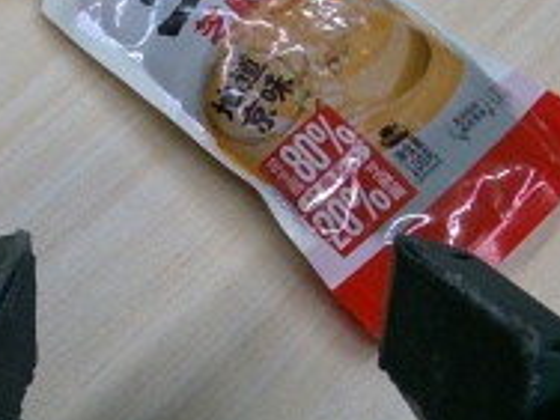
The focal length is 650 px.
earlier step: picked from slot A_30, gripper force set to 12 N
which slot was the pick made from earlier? slot A_30
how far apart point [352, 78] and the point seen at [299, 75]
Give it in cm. 1.3
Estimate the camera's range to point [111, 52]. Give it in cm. 16.6
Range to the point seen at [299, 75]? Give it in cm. 16.3
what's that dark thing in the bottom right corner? a gripper finger
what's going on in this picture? a shiny food packet in grey, red and orange with chinese writing is lying on a pale wood-look surface, with two dark gripper fingers at the lower edges.
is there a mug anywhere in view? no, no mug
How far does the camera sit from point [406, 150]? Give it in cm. 16.1
